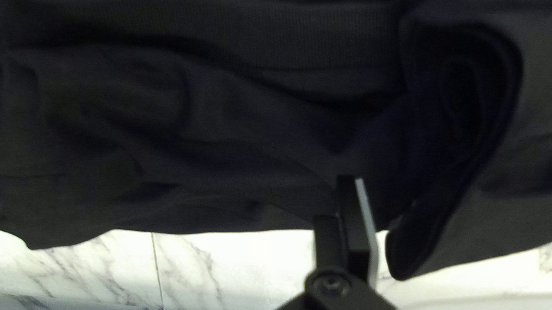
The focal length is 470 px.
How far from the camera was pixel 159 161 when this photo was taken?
0.201 m

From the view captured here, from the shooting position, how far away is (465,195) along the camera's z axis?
0.611ft

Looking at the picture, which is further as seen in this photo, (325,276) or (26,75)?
(26,75)

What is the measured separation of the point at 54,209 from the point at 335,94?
0.528 ft

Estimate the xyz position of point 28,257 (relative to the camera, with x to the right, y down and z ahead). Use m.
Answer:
(-0.202, 0.084, 0.387)

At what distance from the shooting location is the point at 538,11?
15.1 centimetres

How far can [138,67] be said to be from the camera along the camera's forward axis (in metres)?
0.188

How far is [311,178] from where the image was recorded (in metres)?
0.215

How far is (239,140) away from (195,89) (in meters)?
0.029

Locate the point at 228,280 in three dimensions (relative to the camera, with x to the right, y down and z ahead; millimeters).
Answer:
(-41, 110, 403)

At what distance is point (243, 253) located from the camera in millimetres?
361

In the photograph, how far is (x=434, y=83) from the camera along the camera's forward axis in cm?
18.5

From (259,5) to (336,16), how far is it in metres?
0.028

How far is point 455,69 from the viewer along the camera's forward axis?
0.579 feet

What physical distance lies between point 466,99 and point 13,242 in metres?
0.344

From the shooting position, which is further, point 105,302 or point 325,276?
point 105,302

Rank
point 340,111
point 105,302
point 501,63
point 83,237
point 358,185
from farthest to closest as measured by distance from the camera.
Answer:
point 105,302, point 83,237, point 340,111, point 501,63, point 358,185
